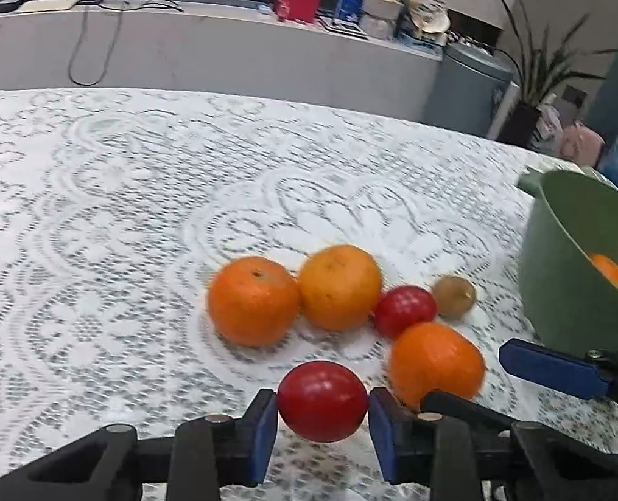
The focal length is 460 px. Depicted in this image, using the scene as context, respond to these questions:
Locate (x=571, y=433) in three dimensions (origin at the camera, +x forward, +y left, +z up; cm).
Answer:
(21.7, -15.3, -10.4)

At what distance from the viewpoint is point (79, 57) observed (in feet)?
4.11

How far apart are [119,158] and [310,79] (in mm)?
1297

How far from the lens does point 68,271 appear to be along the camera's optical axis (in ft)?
0.75

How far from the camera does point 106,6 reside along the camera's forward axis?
3.972 feet

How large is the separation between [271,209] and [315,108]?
0.23 metres

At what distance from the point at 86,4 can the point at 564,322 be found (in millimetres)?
1588

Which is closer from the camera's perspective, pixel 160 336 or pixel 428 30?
pixel 160 336

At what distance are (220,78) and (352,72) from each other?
0.46m

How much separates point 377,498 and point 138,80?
1495 millimetres

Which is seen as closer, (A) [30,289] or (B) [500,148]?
(A) [30,289]

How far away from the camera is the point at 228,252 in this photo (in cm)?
27.3

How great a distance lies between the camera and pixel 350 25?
1.55 metres

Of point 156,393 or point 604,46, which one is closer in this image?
point 156,393

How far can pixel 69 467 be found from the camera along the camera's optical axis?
0.245 feet

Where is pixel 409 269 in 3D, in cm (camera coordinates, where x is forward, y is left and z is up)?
(30.1, -6.7, -1.2)

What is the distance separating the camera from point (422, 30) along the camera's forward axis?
1595mm

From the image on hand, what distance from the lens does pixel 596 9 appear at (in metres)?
1.68

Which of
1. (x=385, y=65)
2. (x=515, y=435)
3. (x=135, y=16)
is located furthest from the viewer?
(x=385, y=65)

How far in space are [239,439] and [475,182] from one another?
1.334 ft

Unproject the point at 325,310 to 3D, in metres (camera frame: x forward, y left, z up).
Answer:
(0.222, -0.008, -0.030)

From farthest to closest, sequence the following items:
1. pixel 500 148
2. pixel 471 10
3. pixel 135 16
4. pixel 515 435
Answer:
1. pixel 471 10
2. pixel 135 16
3. pixel 500 148
4. pixel 515 435

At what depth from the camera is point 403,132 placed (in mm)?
503
